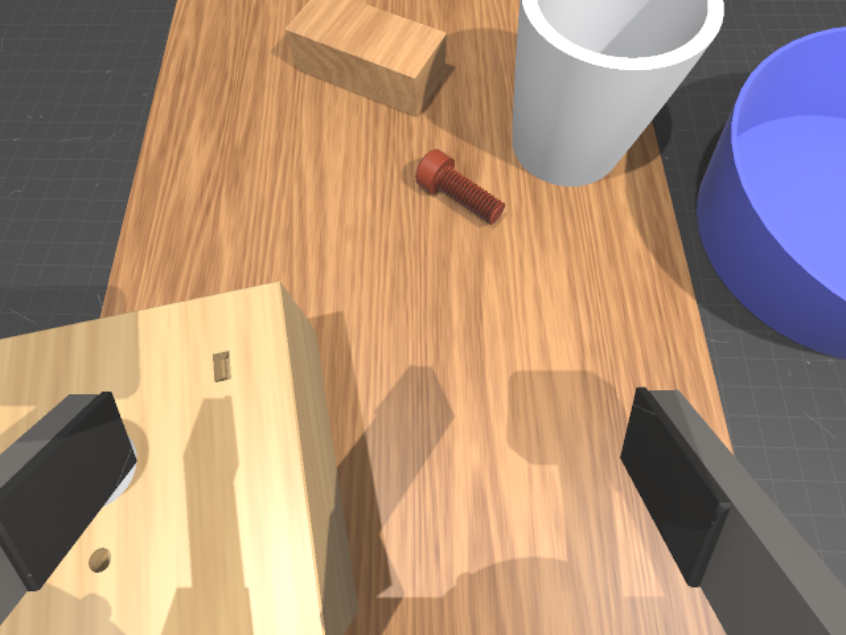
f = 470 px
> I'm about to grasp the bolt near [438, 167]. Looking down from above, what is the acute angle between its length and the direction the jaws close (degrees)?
41°
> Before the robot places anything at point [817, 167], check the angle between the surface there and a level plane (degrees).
0°
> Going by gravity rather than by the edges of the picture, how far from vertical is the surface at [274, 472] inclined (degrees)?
90°
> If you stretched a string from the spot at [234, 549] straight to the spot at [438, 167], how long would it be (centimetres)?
13.8 centimeters
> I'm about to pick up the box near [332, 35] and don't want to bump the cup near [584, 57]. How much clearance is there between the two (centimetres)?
3.7 centimeters
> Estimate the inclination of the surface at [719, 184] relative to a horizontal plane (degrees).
77°
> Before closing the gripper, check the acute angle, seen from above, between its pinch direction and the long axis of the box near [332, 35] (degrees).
28°
